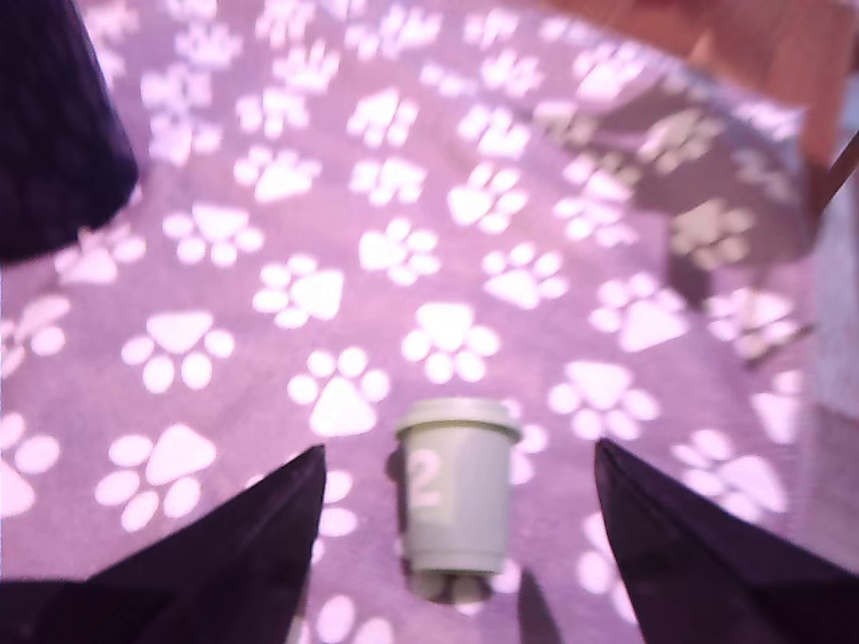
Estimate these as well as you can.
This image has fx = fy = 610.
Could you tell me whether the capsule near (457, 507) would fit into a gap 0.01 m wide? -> No
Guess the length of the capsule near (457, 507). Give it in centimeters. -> About 3.7 cm
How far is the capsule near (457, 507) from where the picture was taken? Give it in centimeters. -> About 13.3 cm
